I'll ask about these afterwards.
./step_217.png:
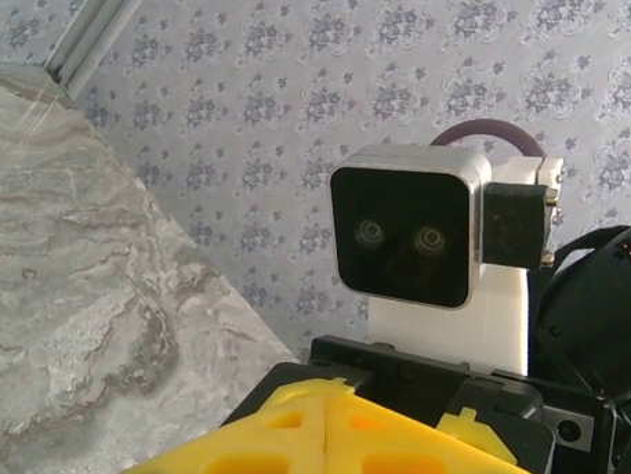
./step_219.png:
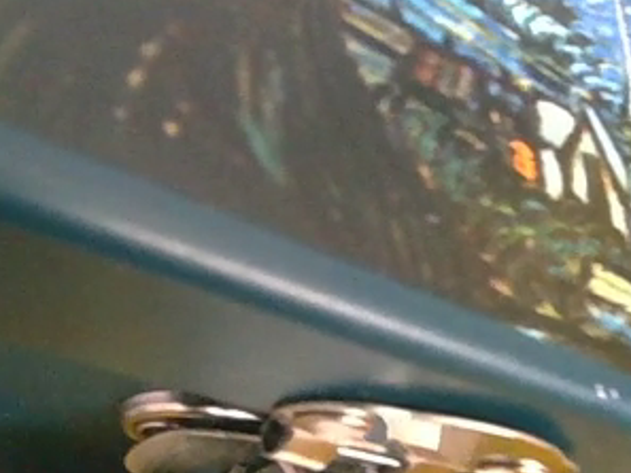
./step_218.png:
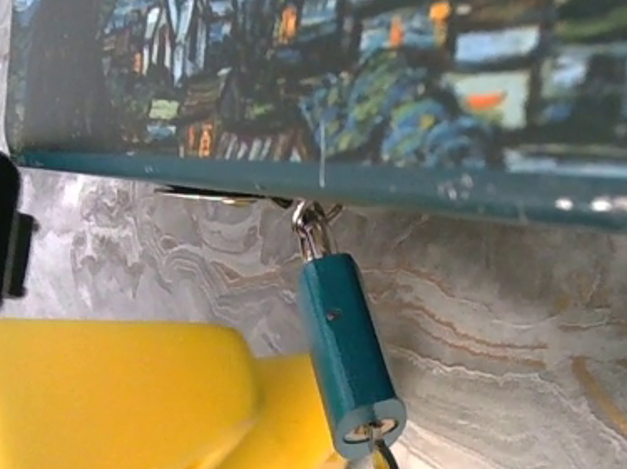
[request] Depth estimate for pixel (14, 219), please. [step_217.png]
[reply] 51.3 cm.
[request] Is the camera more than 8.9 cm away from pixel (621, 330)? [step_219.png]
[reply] Nope.
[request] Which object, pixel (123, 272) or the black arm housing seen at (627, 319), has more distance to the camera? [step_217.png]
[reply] Pixel (123, 272).
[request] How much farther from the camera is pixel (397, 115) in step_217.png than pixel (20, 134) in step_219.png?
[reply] 61.5 cm.
